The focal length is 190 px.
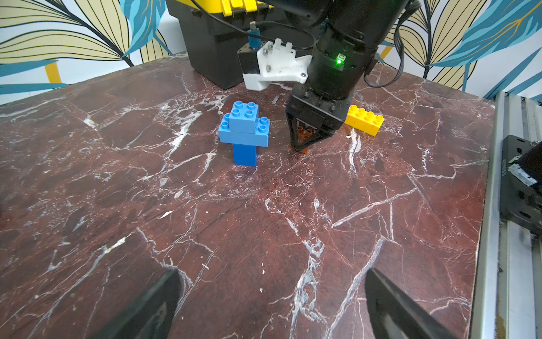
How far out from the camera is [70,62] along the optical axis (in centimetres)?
40.7

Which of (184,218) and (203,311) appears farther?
(184,218)

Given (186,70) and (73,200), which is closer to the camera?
(73,200)

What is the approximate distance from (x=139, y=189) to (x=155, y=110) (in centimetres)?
17.6

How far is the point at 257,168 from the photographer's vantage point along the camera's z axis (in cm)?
28.0

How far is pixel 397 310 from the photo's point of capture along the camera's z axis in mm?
70

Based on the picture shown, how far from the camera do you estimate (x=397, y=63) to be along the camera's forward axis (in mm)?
573

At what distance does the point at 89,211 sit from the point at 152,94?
253 millimetres

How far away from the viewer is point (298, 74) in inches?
8.54

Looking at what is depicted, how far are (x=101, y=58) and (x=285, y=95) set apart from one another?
437 mm

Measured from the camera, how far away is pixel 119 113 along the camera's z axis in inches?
13.63

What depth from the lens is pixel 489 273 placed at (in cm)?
20.2

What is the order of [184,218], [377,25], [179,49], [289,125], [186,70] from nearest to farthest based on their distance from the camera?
[377,25] < [184,218] < [289,125] < [186,70] < [179,49]

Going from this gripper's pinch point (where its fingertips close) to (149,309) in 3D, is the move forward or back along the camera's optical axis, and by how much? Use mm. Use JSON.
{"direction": "back", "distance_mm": 23}

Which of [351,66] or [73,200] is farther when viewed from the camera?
[73,200]

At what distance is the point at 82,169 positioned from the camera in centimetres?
26.4

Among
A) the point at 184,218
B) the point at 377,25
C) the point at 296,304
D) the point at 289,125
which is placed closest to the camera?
the point at 377,25

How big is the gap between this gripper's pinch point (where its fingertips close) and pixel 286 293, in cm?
10.9

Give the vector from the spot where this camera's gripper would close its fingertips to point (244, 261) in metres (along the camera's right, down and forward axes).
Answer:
(-0.028, 0.041, 0.104)

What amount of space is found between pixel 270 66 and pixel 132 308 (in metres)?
0.233

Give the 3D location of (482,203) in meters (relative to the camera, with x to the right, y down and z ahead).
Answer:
(0.288, 0.045, 0.258)

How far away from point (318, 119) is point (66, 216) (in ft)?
1.018

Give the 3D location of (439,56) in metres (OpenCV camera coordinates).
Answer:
(0.453, -0.280, 0.507)

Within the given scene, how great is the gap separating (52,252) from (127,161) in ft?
0.403

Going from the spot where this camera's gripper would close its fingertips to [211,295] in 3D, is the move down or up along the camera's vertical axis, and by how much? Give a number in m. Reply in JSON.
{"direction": "down", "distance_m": 0.062}

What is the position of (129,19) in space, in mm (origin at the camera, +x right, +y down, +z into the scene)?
(-335, -330, 449)

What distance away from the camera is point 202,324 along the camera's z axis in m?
0.165
